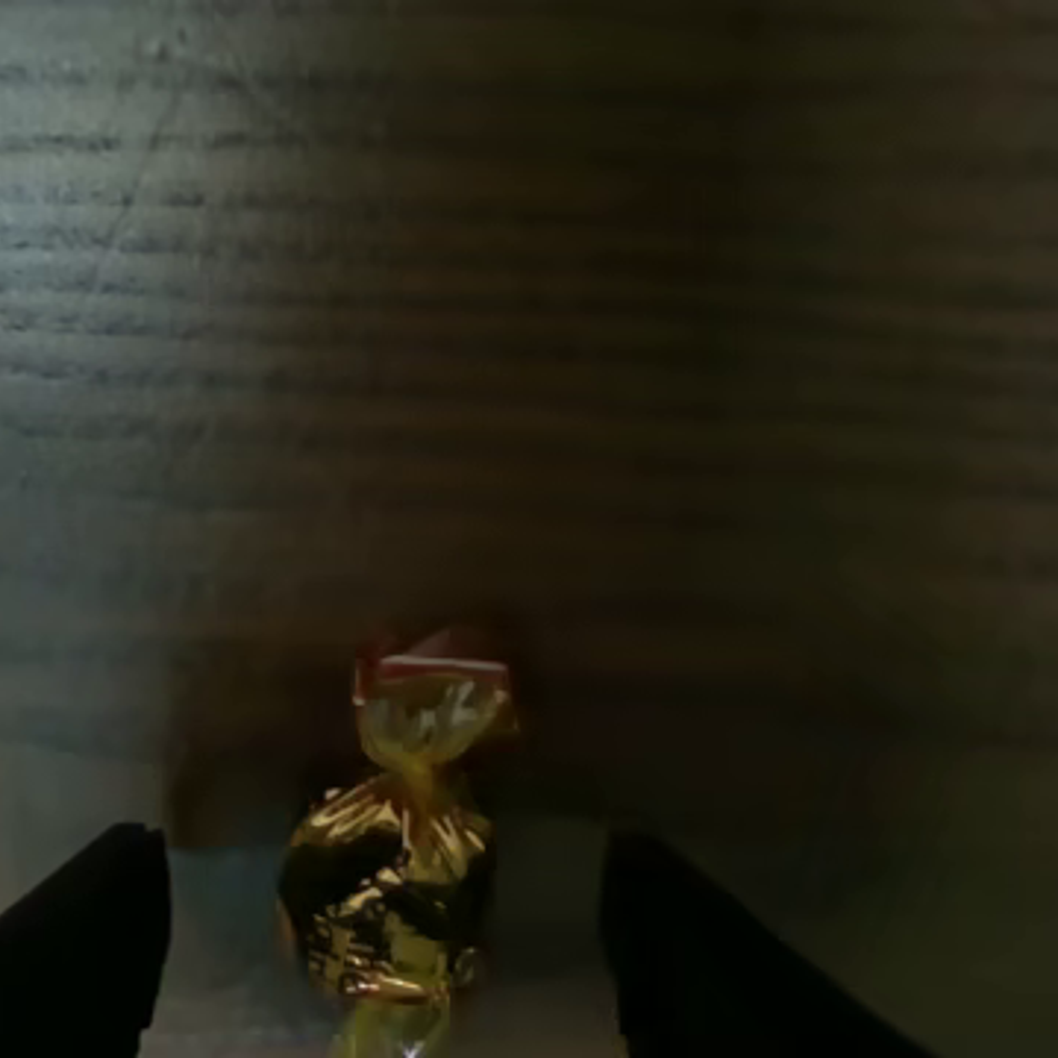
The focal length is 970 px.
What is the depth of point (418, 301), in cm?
8.4
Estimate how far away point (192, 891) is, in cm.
10.2
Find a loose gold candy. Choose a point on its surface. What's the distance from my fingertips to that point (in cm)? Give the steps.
Where the fingertips would meet: at (400, 833), depth ≈ 9.9 cm
Loose gold candy: at (395, 883), depth ≈ 9.2 cm
Ahead = object depth - fingertip depth = 9.2 - 9.9 = -0.7 cm
Right of the fingertips ≈ -0.1 cm
Down from the fingertips ≈ 0.3 cm
Distance = √(ahead² + right² + down²) = √((-0.7)² + (-0.1)² + 0.3²) = 0.8 cm
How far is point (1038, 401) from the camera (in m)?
0.088
